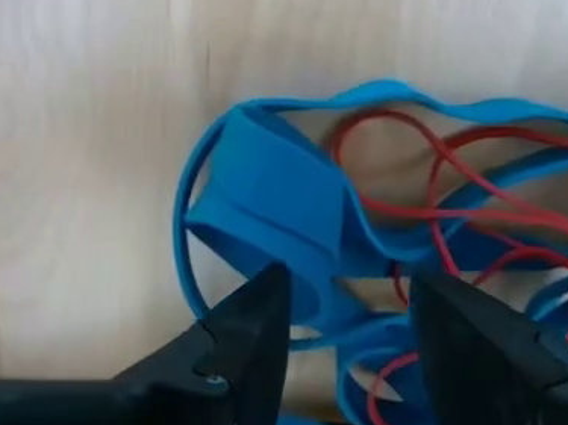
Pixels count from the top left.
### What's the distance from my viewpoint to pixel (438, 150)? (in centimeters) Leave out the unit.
13.7

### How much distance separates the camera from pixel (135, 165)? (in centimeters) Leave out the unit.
13.9

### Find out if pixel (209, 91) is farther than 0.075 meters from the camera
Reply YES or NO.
YES

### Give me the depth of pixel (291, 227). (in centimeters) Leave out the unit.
11.0

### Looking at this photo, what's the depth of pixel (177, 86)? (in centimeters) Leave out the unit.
13.0

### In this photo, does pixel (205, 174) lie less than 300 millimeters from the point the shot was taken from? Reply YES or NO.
YES

